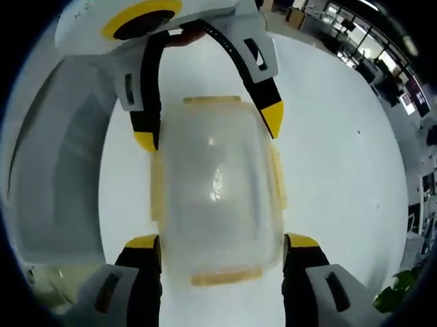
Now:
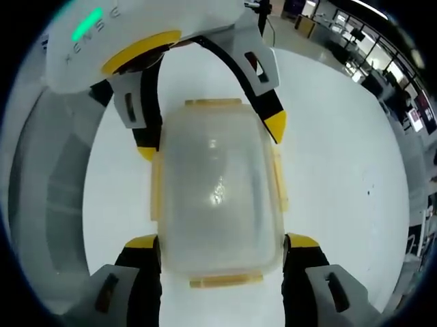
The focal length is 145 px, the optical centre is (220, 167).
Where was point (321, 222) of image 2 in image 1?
[323, 138]
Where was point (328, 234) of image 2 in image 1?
[331, 150]
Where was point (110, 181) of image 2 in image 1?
hidden
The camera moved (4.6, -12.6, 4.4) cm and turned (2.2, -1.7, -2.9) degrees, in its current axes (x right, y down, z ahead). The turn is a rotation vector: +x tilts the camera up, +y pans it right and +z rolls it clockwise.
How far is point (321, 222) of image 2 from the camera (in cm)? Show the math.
In image 1: (323, 138)
Lens distortion: too large to triangulate
Estimated depth: about 17.8 cm
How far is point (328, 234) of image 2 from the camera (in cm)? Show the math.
In image 1: (331, 150)
Lens distortion: too large to triangulate
Estimated depth: about 17.1 cm
